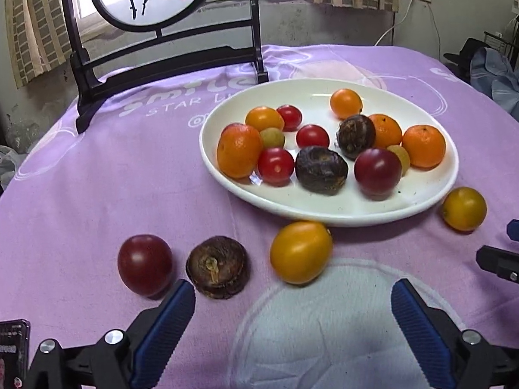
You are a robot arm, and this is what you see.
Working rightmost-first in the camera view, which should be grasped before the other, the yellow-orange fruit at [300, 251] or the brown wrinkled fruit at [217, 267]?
the yellow-orange fruit

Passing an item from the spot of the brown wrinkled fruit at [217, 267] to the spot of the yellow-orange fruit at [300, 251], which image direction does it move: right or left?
right

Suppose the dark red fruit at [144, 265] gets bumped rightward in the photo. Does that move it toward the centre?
yes

